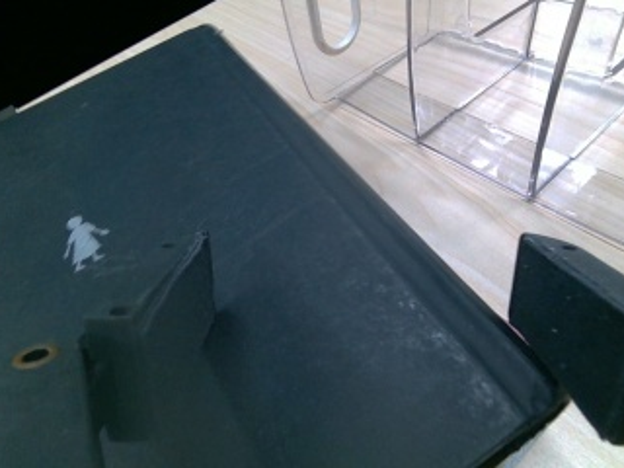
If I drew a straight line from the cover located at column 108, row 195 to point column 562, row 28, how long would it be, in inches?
It comes to 13.3 in.

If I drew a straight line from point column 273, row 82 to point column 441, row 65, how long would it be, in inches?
It comes to 5.3 in.

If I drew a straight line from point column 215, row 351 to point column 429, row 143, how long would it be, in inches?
It comes to 8.5 in.

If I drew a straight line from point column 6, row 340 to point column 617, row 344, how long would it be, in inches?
It comes to 5.6 in.

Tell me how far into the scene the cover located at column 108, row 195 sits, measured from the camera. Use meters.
I'd say 0.165 m.

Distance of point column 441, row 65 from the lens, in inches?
Somewhere near 12.5 in.

